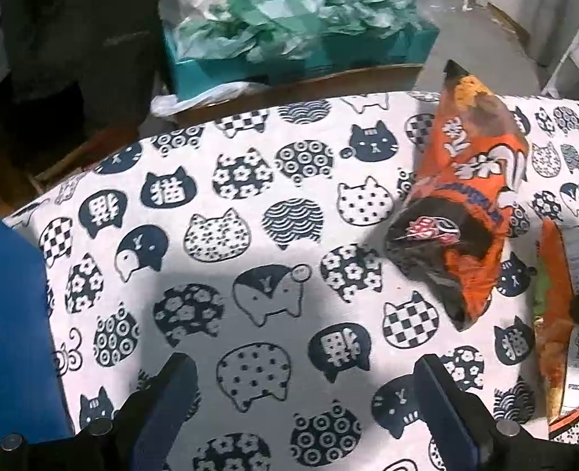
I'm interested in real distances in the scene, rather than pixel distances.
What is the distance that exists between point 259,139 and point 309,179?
0.046m

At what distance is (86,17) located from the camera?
224 millimetres

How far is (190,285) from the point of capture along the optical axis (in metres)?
0.189

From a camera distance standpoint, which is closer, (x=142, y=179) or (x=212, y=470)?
(x=212, y=470)

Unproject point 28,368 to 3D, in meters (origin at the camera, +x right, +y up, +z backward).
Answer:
(-0.151, -0.071, -0.142)

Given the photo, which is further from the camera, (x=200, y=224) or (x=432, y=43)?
(x=432, y=43)

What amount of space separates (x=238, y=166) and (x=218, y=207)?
3.3 cm

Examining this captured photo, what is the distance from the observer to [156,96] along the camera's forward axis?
342mm

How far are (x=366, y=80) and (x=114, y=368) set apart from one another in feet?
1.345

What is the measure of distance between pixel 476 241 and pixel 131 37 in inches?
12.85

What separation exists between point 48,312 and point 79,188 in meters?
0.090

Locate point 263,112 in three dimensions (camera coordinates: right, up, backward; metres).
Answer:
(-0.019, 0.091, -0.241)

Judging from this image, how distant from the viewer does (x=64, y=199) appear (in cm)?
21.5

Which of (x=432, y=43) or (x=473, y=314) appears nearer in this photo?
(x=473, y=314)

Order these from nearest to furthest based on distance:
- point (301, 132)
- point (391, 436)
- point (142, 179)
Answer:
point (391, 436) < point (142, 179) < point (301, 132)

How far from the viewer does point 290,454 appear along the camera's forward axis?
154 millimetres

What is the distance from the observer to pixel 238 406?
163mm

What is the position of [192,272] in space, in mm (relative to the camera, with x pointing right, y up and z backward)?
(-57, -21, -193)

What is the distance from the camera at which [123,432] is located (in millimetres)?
66

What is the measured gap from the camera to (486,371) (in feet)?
0.602

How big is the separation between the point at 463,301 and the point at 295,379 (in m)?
0.109

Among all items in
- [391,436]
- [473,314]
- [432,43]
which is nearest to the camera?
[391,436]

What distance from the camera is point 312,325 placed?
0.628ft
